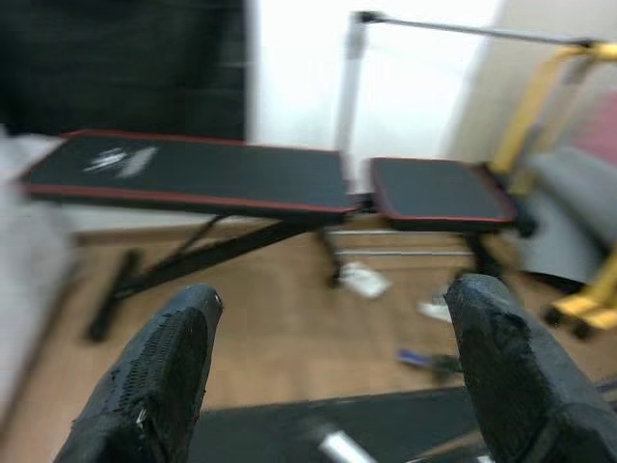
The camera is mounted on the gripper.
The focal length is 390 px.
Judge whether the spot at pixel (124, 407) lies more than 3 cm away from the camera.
yes
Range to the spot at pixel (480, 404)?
Judging by eye, the spot at pixel (480, 404) is 8.4 cm from the camera.
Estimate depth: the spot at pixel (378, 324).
The spot at pixel (378, 324) appears at a camera distance of 108.9 cm.
